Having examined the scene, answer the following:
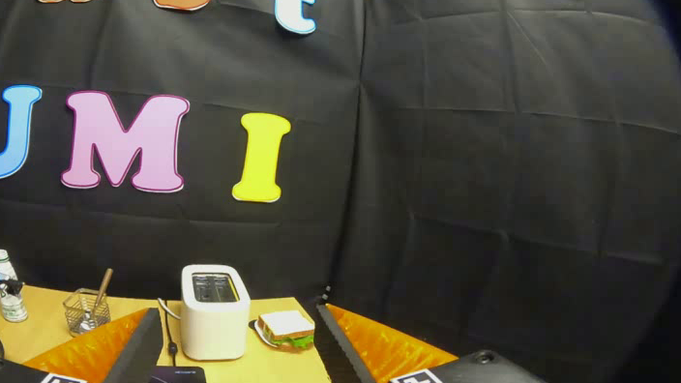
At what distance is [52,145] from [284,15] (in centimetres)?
95.6

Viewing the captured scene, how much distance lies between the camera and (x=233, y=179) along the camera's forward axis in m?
0.928

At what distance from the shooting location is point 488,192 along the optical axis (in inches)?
34.03

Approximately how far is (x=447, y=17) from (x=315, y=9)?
20.76 inches

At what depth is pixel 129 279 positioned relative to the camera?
2.496 feet

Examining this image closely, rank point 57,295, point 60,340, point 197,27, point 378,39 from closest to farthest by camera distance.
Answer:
point 60,340
point 57,295
point 197,27
point 378,39

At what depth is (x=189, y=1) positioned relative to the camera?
30.76 inches

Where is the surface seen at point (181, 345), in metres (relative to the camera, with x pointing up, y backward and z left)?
(-0.352, -0.482, 0.278)

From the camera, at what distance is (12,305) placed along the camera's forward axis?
0.343m

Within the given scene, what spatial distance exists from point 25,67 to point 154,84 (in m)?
0.447

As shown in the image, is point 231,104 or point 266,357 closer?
point 266,357

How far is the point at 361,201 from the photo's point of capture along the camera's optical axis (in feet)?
3.796

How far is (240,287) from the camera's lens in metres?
0.567

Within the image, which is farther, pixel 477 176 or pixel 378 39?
pixel 378 39

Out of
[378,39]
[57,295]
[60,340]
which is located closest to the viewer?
[60,340]

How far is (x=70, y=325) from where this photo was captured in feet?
1.332

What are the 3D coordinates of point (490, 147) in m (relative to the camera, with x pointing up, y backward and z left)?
(0.135, -0.867, -0.469)

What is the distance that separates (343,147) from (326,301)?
2.247 feet

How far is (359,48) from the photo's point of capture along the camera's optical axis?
1.181 meters

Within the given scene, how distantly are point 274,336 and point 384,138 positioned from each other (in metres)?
0.824

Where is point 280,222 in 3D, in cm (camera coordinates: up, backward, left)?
(-12.2, -103.8, 20.1)

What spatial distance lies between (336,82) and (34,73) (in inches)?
41.65
